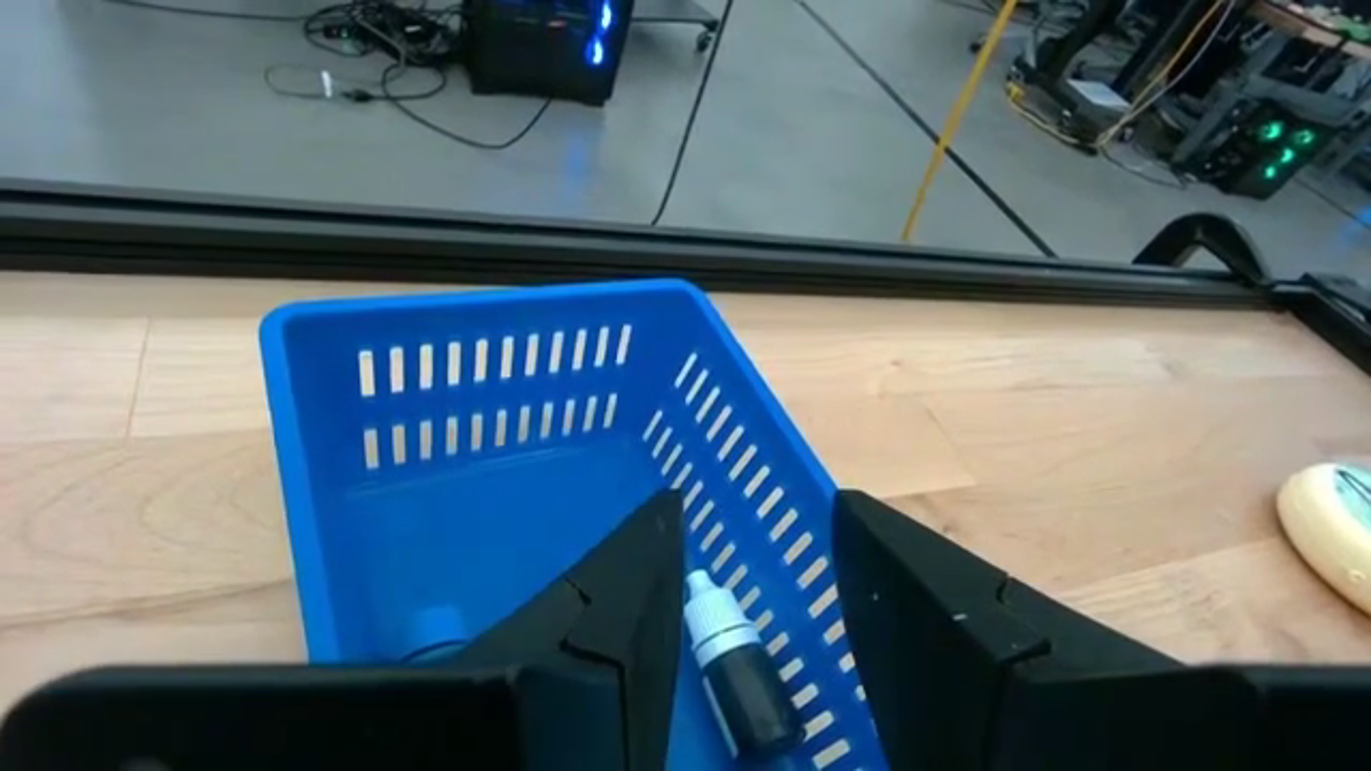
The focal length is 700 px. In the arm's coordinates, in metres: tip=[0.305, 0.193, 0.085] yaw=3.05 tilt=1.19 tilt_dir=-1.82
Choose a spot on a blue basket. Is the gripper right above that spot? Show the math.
Blue basket: at (515, 463)
Going straight down, the gripper lands at: (603, 723)
Offset right in the picture ≈ -0.035 m
Offset up in the picture ≈ 0.071 m
Picture right, in the arm's axes = (cos(yaw), sin(yaw)) = (cos(3.05), sin(3.05)) = (-0.996, 0.091)
Picture up, in the arm's axes = (-sin(yaw), cos(yaw)) = (-0.091, -0.996)
Move = offset right * picture right + offset up * picture up = -0.035 * (-0.996, 0.091) + 0.071 * (-0.091, -0.996) = (0.028, -0.074) m
Goal = tip + move = (0.305, 0.193) + (0.028, -0.074) = (0.333, 0.119) m
Length of the move = sqrt(0.028^2 + (-0.074)^2) = 0.079 m
Lined up (within 0.02 m)? 0.079 >= 0.02, so no
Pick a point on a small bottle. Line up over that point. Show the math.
Small bottle: at (735, 656)
Going straight down, the gripper lands at: (603, 723)
Offset right in the picture ≈ 0.028 m
Offset up in the picture ≈ 0.014 m
Picture right, in the arm's axes = (cos(yaw), sin(yaw)) = (cos(3.05), sin(3.05)) = (-0.996, 0.091)
Picture up, in the arm's axes = (-sin(yaw), cos(yaw)) = (-0.091, -0.996)
Move = offset right * picture right + offset up * picture up = 0.028 * (-0.996, 0.091) + 0.014 * (-0.091, -0.996) = (-0.029, -0.011) m
Goal = tip + move = (0.305, 0.193) + (-0.029, -0.011) = (0.276, 0.182) m
Length of the move = sqrt((-0.029)^2 + (-0.011)^2) = 0.031 m
Already lined up (within 0.02 m)? 0.031 >= 0.02, so no
